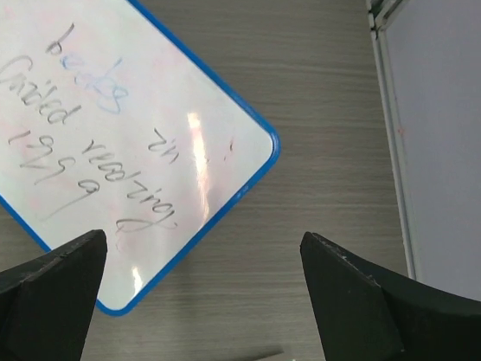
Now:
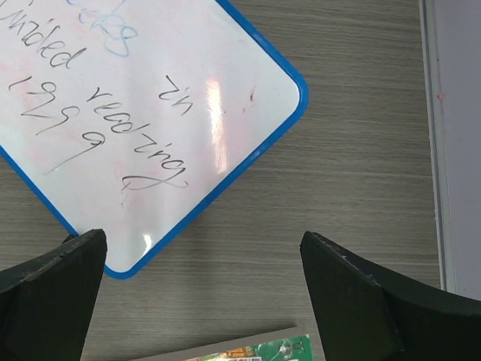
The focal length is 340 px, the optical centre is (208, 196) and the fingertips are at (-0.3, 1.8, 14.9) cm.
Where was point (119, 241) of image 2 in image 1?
[115, 281]
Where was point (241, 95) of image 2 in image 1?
[222, 145]
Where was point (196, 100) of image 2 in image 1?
[182, 150]
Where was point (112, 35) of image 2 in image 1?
[105, 94]
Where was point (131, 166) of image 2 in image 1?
[124, 210]
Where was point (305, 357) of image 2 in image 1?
out of view
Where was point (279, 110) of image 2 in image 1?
[256, 157]
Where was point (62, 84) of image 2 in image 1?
[59, 138]
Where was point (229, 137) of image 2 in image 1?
[213, 182]
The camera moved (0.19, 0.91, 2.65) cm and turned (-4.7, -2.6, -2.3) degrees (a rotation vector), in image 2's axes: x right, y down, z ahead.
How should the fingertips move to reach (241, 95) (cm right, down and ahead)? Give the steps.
Match in image 1: (222, 145)
Lens distortion: small
Corrected for the turn = (222, 145) rotated by (4.7, 2.6, 2.3) degrees = (240, 117)
Disparity in y = 117 - 95 = 22 px
Pixels from centre = 117 - 196 = -79 px
Depth = (focal length * move down - pixels from centre * move ahead) / disparity = (340 * 0.91 - (-79) * 2.65) / 22 = (309.4 - (-209.35)) / 22 = 518.75 / 22 = 23.6 cm
Right of the camera = (x - centre x) * depth / focal length = (241 - 208) * 23.6 / 340 = 2.3 cm
Down from the camera = (y - centre y) * depth / focal length = (95 - 196) * 23.6 / 340 = -7.0 cm
Offset = (right, down, depth) - fingertips = (2.3, -7.0, 23.6) - (-0.3, 1.8, 14.9) = (2.6, -8.8, 8.7) cm
Between the fingers? no
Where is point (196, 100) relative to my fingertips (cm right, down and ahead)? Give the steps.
Match in image 1: (182, 150)
Lens distortion: small
Corrected for the turn = (182, 150) rotated by (4.7, 2.6, 2.3) degrees = (200, 121)
Disparity in y = 121 - 100 = 21 px
Pixels from centre = 121 - 196 = -75 px
Depth = (focal length * move down - pixels from centre * move ahead) / disparity = (340 * 0.91 - (-75) * 2.65) / 21 = (309.4 - (-198.75)) / 21 = 508.15 / 21 = 24.2 cm
Right of the camera = (x - centre x) * depth / focal length = (196 - 208) * 24.2 / 340 = -0.9 cm
Down from the camera = (y - centre y) * depth / focal length = (100 - 196) * 24.2 / 340 = -6.8 cm
Offset = (right, down, depth) - fingertips = (-0.9, -6.8, 24.2) - (-0.3, 1.8, 14.9) = (-0.6, -8.6, 9.3) cm
Between the fingers? no
